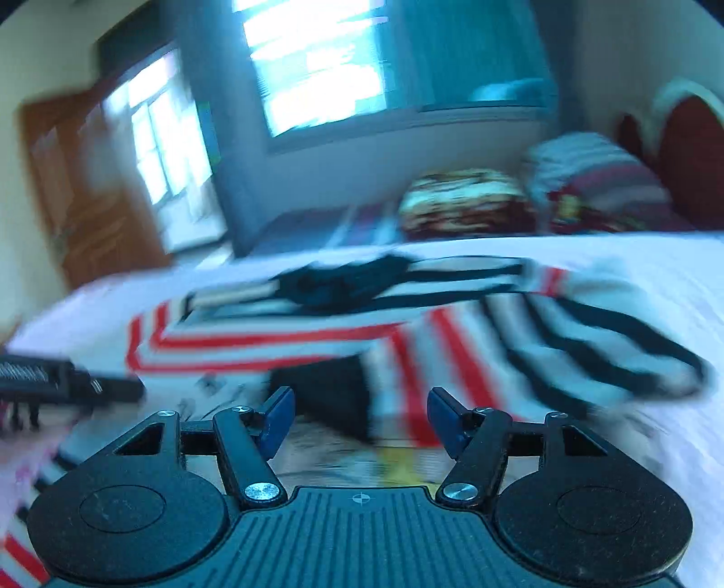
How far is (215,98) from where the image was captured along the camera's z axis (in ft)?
4.510

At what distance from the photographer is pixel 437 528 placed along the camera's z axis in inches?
1.89

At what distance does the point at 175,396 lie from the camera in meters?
0.240

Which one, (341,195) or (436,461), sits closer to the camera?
(436,461)

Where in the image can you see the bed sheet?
(656, 272)

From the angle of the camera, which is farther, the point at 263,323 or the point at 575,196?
the point at 575,196

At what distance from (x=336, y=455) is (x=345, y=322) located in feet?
0.433

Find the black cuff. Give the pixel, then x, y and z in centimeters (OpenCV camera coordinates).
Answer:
[331,394], at (-2.1, 5.2, 21.2)

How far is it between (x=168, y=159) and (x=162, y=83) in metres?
0.925

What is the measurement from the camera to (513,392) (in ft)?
0.606

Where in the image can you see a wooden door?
[91, 190]

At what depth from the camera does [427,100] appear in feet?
4.857

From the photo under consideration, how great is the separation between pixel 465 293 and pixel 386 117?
157.4 cm

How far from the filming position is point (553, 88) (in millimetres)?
1189

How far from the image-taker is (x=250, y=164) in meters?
1.652

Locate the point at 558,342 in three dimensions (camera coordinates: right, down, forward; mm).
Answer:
(137, 21, 208)

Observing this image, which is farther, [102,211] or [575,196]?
[102,211]

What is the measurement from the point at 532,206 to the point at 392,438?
1.111 metres

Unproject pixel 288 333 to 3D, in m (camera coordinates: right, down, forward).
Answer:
(-0.066, 0.018, 0.288)

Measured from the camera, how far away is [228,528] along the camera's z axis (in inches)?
1.82
